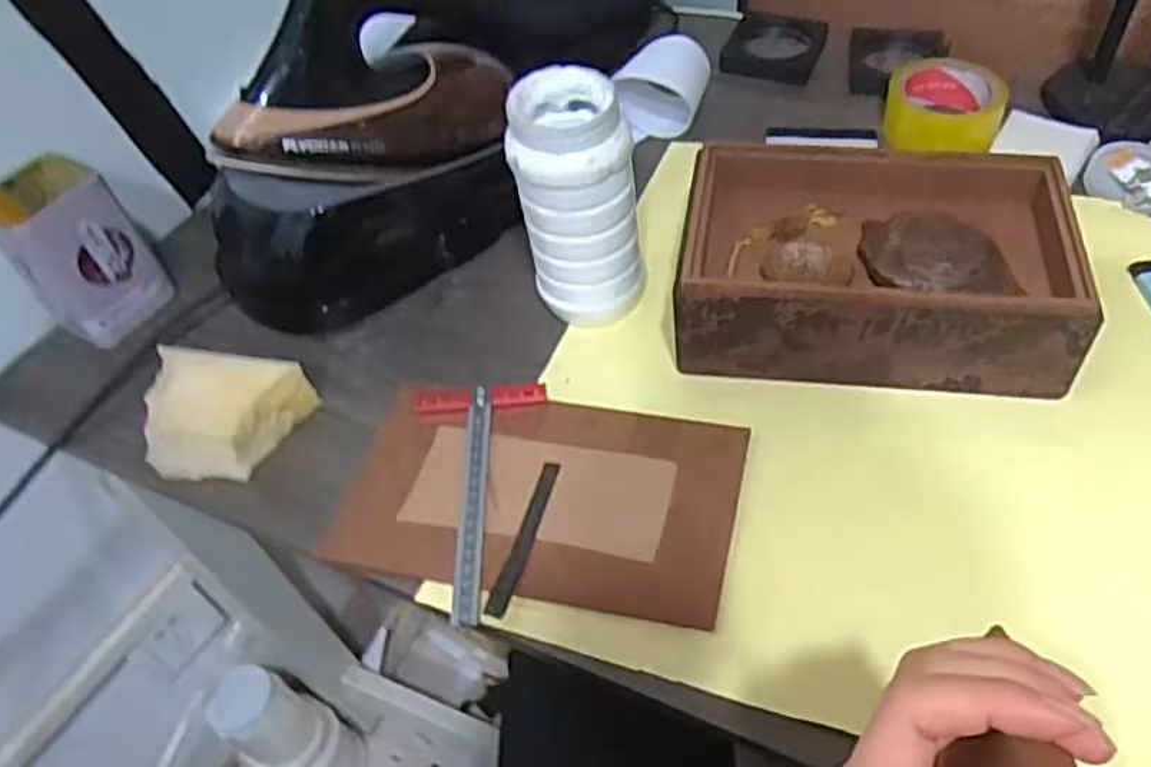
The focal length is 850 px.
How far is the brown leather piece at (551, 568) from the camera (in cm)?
52.6
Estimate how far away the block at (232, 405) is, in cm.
54.8
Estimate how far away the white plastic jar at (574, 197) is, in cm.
57.4
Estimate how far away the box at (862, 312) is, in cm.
59.5
